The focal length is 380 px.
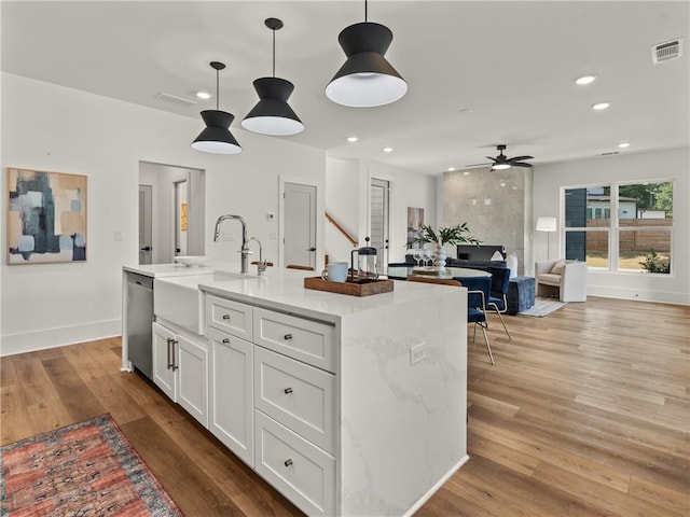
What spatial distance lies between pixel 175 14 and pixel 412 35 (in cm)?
172

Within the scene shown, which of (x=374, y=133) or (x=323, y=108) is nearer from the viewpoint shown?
(x=323, y=108)

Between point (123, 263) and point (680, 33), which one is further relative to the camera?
point (123, 263)

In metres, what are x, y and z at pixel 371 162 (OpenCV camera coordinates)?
(0.55, -2.00, 7.79)

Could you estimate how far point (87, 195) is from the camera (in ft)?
13.2

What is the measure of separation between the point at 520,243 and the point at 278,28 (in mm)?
7004

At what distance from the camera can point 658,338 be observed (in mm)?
4328

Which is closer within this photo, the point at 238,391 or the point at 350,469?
the point at 350,469

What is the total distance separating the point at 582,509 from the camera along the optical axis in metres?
1.58

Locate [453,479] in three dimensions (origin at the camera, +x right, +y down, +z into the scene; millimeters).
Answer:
(514, 1050, 1784)

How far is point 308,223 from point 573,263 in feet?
15.9

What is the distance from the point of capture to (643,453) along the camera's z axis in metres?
2.01

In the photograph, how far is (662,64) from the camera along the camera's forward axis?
3.36m

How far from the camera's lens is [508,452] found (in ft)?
6.59

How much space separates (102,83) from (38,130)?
0.79 metres

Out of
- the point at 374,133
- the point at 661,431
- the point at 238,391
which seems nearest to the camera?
the point at 238,391

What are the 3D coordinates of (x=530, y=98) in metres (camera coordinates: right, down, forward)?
(2.09, -1.80, 4.22)

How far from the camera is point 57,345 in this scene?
389 centimetres

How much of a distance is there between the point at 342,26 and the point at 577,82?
2550 millimetres

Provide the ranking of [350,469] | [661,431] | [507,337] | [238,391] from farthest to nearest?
[507,337] → [661,431] → [238,391] → [350,469]

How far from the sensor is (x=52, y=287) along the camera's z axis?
387 cm

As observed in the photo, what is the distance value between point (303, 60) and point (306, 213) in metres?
3.33

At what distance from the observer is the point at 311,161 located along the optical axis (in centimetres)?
645
